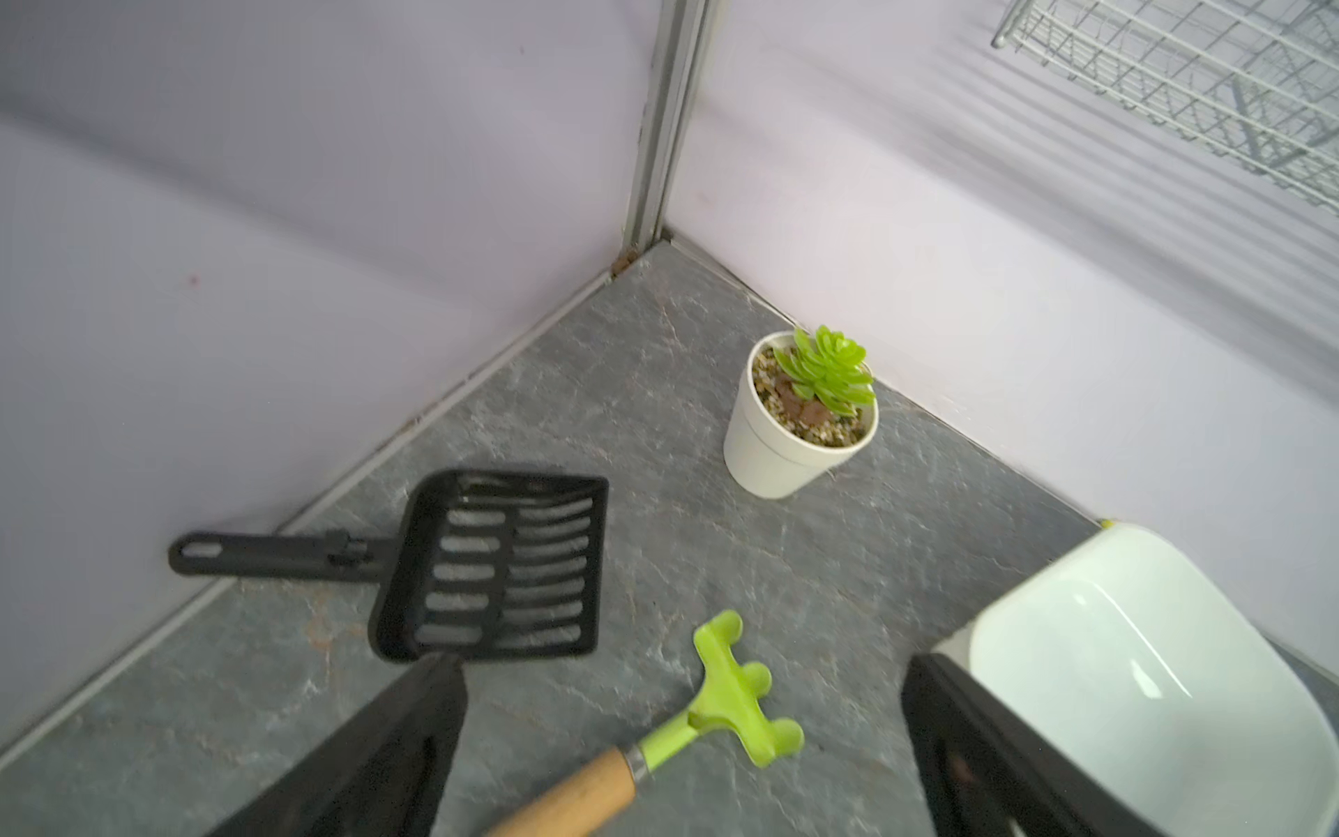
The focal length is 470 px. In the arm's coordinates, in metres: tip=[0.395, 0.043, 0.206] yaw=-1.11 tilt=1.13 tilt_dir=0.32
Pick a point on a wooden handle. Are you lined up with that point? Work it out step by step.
Wooden handle: pixel (597, 792)
Going straight down, the gripper lands at: (570, 743)
Offset right in the image ≈ 0.013 m
Offset up in the image ≈ -0.020 m
Image right, in the arm's axes = (cos(yaw), sin(yaw)) = (cos(-1.11), sin(-1.11)) = (0.445, -0.896)
Image up, in the arm's axes = (-sin(yaw), cos(yaw)) = (0.896, 0.445)
Move = offset right * image right + offset up * image up = 0.013 * (0.445, -0.896) + (-0.020) * (0.896, 0.445) = (-0.012, -0.021) m
Target = tip + move = (0.395, 0.043) + (-0.012, -0.021) = (0.383, 0.022) m
Distance to move = sqrt((-0.012)^2 + (-0.021)^2) = 0.024 m
Lined up (within 0.02 m)? 0.024 >= 0.02, so no
